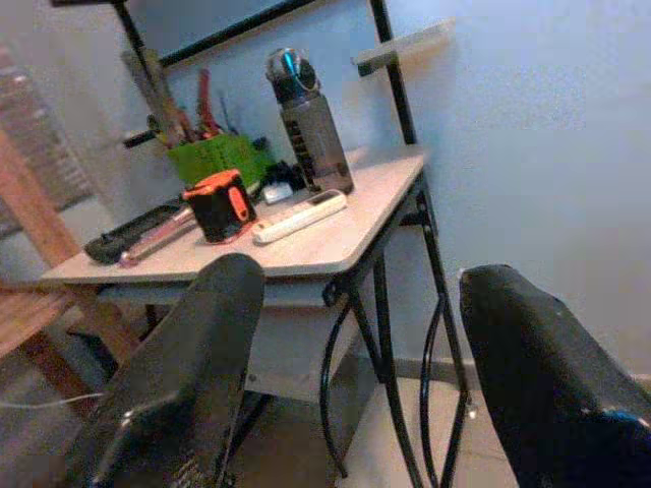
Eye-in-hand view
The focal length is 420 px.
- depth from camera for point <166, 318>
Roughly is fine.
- 72 millimeters
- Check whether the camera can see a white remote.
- yes
